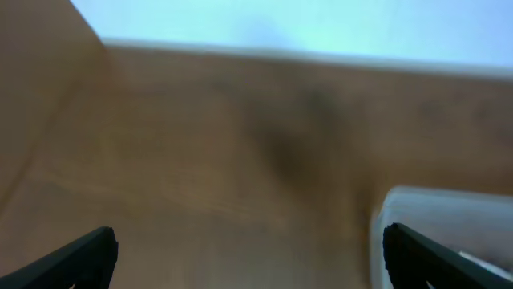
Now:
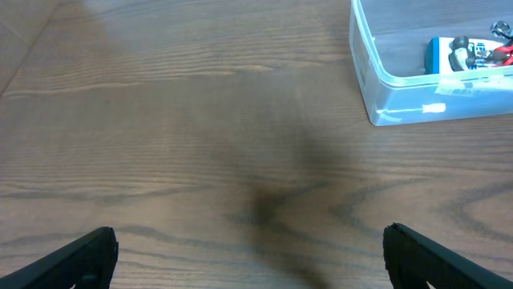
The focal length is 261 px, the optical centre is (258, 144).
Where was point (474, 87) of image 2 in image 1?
out of view
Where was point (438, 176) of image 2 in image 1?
out of view
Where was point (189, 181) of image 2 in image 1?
out of view
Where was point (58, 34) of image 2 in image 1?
[86, 107]
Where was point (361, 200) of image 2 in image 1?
out of view
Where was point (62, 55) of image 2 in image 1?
[87, 138]
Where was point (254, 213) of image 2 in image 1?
out of view
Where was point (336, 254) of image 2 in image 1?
out of view
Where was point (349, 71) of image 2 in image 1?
[364, 256]
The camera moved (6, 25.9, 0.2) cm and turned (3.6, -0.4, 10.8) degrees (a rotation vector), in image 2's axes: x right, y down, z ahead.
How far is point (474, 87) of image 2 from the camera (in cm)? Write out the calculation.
In image 1: out of view, so can't triangulate
Depth by eye ~ 23.7 cm
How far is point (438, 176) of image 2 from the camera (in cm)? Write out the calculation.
In image 1: out of view, so can't triangulate
Depth by eye ~ 28.2 cm
